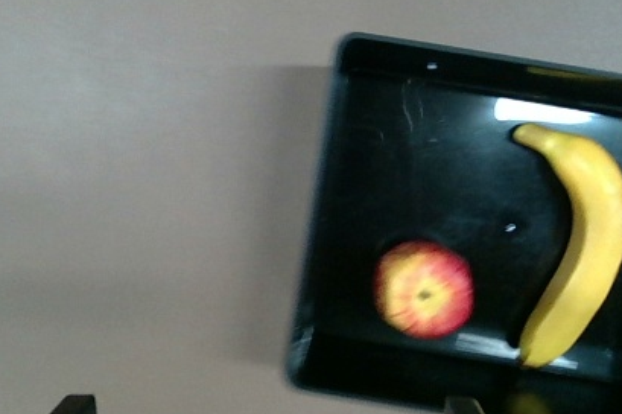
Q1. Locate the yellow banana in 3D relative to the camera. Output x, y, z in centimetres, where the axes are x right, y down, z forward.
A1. (20.6, 3.0, 43.9)

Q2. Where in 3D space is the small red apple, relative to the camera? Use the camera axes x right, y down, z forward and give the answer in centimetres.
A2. (8.4, 5.9, 42.2)

